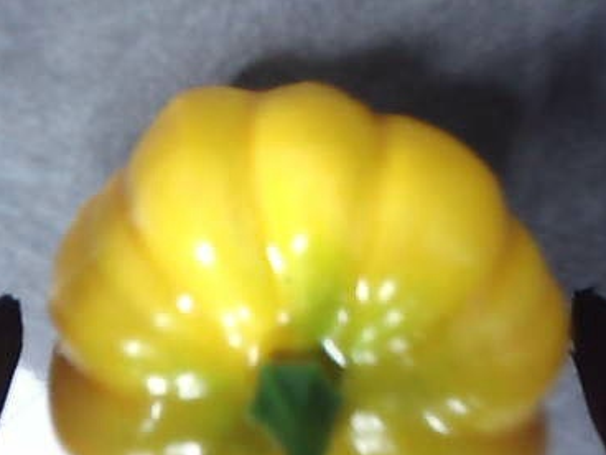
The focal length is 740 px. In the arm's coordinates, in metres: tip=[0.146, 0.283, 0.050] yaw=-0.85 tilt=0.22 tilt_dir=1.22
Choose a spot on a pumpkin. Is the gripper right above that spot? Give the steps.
Pumpkin: pixel (307, 299)
Where the gripper would land: (300, 318)
Gap right in the image ≈ 0.003 m
Gap up in the image ≈ 0.014 m
Image right, in the arm's axes = (cos(yaw), sin(yaw)) = (cos(-0.85), sin(-0.85)) = (0.660, -0.751)
Image up, in the arm's axes = (-sin(yaw), cos(yaw)) = (0.751, 0.660)
Move = gap right · image right + gap up · image up = 0.003 · (0.660, -0.751) + 0.014 · (0.751, 0.660) = (0.012, 0.007) m
Goal = tip + move = (0.146, 0.283) + (0.012, 0.007) = (0.158, 0.290) m
Length of the move = √(0.012² + 0.007²) = 0.014 m
Lined up (within 0.02 m)? 0.014 < 0.02, so yes
